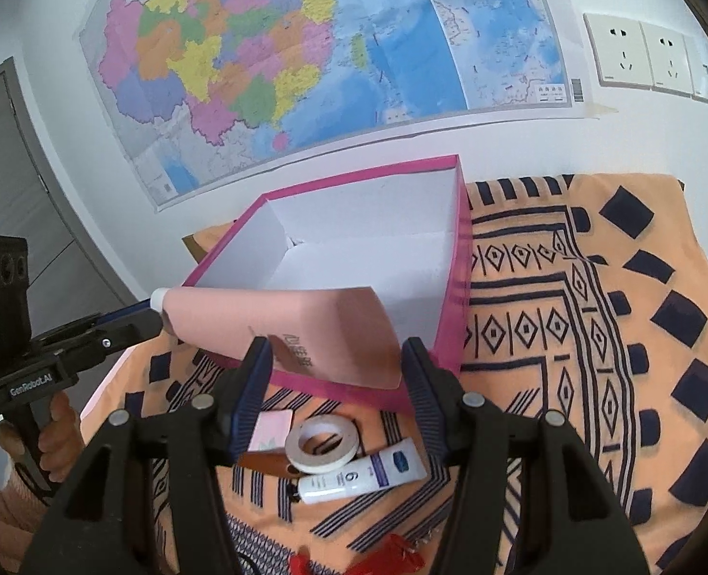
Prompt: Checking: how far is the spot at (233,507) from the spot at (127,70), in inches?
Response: 30.5 in

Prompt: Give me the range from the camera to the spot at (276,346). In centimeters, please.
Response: The camera is 12.5 cm from the spot at (276,346).

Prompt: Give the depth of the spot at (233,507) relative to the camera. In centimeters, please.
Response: It's about 19.4 cm away.

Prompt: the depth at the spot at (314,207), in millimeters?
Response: Its depth is about 404 mm.

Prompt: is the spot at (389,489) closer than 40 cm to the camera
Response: Yes

